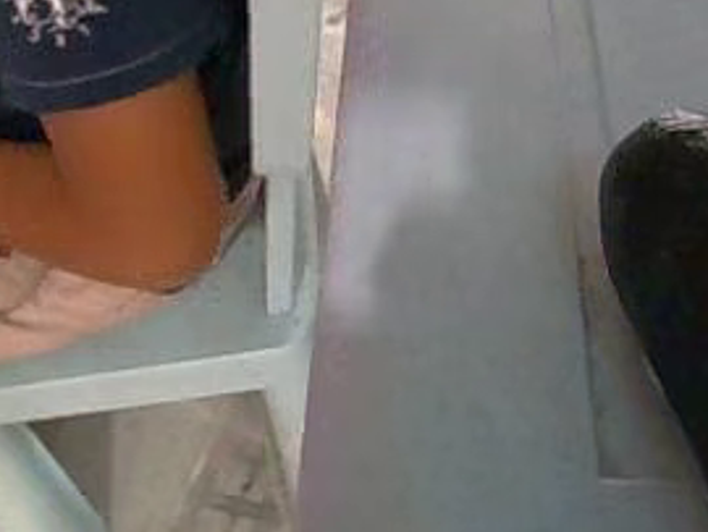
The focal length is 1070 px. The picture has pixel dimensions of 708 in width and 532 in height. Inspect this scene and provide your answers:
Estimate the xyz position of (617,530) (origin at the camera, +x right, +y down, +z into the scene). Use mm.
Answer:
(22, 22, 95)

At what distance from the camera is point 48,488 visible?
0.88 m

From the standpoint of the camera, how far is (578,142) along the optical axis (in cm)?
12.2

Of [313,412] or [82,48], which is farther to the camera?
[82,48]

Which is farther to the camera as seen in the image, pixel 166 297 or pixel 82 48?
pixel 166 297

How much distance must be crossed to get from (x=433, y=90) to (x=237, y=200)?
1.633 ft

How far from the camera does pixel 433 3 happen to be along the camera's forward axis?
14.0 centimetres

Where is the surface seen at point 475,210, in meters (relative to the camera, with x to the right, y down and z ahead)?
(0.013, -0.006, 0.117)

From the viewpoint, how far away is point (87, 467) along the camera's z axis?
38.38 inches

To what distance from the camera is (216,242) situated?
21.50 inches

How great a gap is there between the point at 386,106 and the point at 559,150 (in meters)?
0.02

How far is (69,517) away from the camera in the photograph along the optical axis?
2.975 ft

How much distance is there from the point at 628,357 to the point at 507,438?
0.046ft

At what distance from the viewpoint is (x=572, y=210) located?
116 mm

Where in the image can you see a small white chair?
(260, 169)

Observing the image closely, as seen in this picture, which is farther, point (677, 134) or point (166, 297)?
point (166, 297)

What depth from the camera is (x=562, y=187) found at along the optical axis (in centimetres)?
11.8

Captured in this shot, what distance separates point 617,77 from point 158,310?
0.59 m
